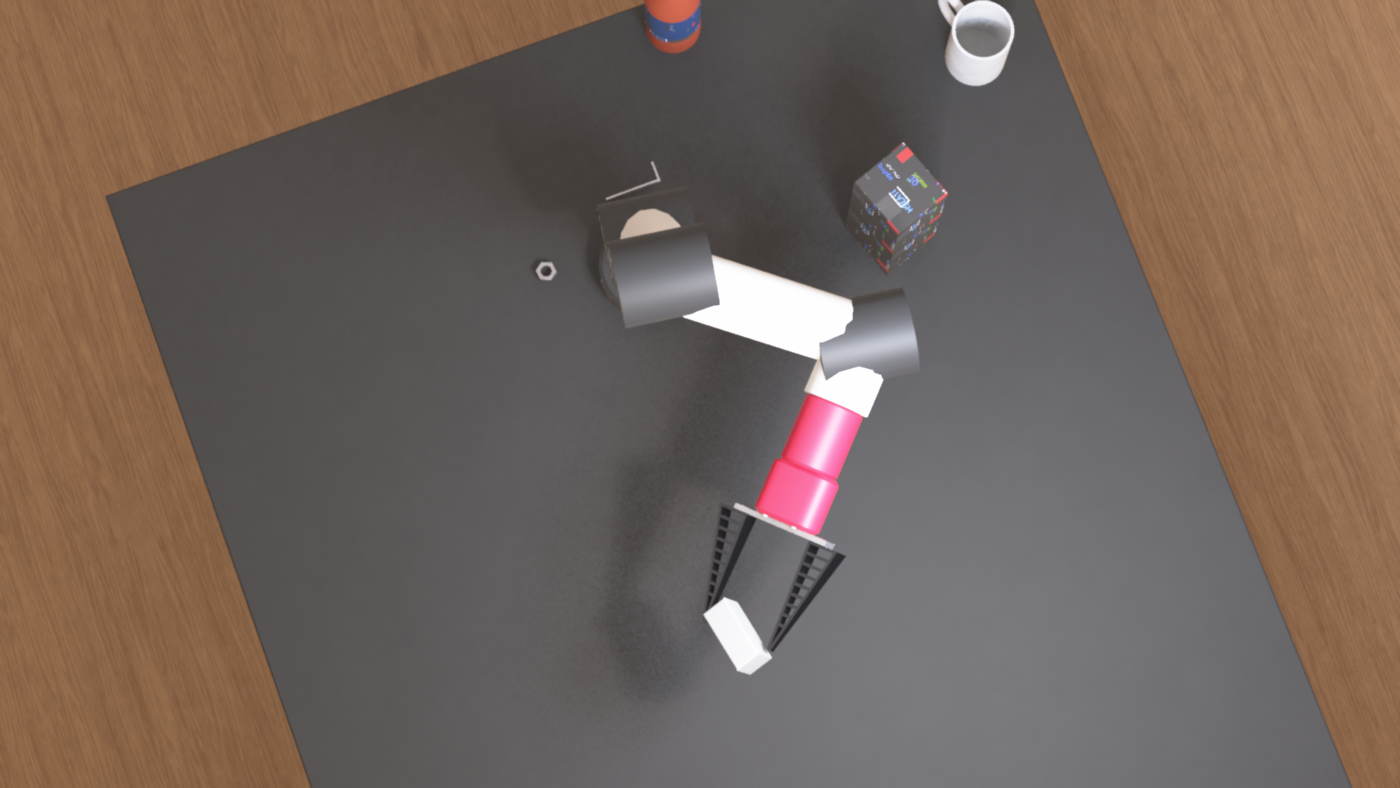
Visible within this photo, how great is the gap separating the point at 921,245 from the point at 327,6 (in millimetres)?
1350

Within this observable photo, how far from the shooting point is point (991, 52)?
11.286 feet

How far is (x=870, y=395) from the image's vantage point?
10.103 ft

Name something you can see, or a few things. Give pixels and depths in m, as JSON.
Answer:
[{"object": "block", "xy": [737, 636], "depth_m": 3.072}, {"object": "mug", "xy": [977, 40], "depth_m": 3.442}]

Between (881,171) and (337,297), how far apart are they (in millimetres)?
623

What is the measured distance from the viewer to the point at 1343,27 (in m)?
4.426

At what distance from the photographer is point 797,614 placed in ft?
10.057

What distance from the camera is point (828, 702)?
332.2 centimetres

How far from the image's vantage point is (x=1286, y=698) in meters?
3.322

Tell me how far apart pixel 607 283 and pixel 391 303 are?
0.239 metres

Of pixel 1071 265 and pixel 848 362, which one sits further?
pixel 1071 265

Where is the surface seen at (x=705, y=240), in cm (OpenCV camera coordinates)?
(0.5, -14.7, 299.9)

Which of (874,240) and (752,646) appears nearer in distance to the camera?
(752,646)

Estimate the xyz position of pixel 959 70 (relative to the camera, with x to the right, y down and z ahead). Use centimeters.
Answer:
(28.2, -35.2, 340.4)

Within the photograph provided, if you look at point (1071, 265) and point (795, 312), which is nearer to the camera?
point (795, 312)

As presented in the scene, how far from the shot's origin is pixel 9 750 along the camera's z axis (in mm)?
4252

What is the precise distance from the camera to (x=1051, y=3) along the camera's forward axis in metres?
4.432

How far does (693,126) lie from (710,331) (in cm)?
23.0
